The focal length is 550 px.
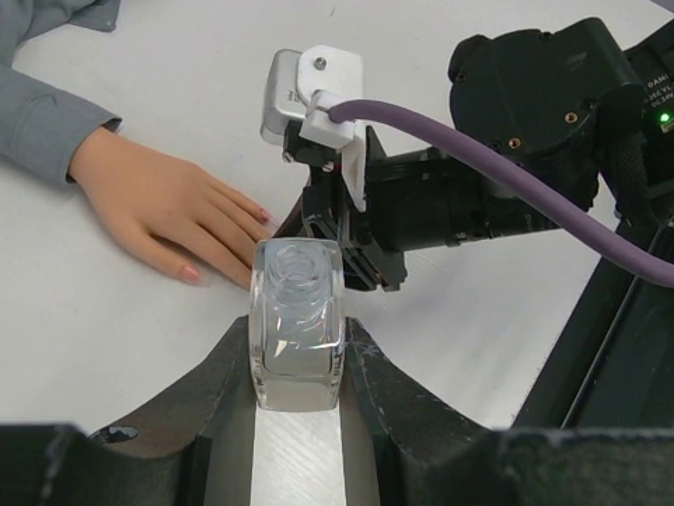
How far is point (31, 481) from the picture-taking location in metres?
0.03

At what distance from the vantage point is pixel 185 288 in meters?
0.41

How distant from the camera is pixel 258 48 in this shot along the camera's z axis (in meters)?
0.53

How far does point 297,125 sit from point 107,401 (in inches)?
9.67

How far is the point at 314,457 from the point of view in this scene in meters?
0.37

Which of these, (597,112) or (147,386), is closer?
(597,112)

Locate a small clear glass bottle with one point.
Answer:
(299, 321)

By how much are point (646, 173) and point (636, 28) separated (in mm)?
471

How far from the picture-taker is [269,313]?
0.12 meters

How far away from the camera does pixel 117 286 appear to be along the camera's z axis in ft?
1.32

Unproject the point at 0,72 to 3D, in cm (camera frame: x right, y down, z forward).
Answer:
(-25.3, -13.6, 39.9)

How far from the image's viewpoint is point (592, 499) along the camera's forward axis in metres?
0.03

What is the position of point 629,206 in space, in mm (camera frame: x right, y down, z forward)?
(136, -21, 263)

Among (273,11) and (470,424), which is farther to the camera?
(273,11)

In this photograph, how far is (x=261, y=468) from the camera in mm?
365

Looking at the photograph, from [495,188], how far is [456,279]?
0.21m

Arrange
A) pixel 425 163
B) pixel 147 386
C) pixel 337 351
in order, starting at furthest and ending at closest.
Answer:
1. pixel 147 386
2. pixel 425 163
3. pixel 337 351

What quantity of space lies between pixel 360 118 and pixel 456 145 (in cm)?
4.6
